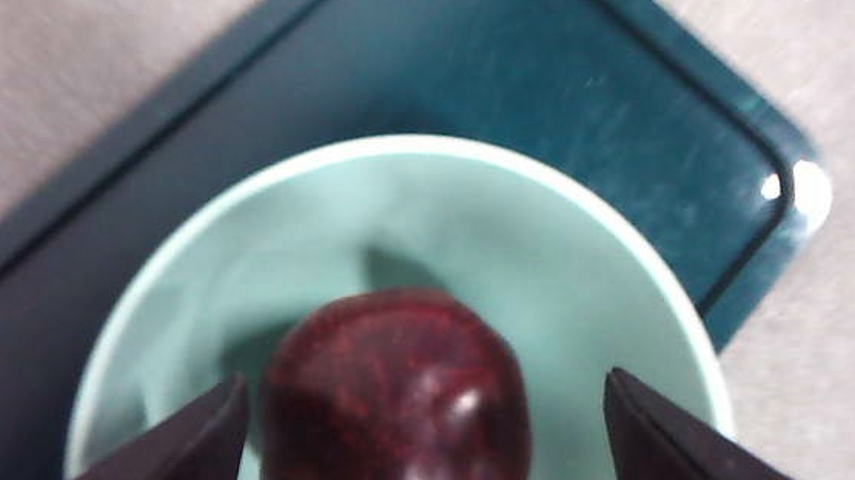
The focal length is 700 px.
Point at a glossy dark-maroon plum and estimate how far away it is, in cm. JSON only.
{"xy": [395, 433], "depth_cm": 12.9}
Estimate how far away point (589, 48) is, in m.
0.217
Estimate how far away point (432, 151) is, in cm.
14.7
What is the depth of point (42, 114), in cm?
19.6
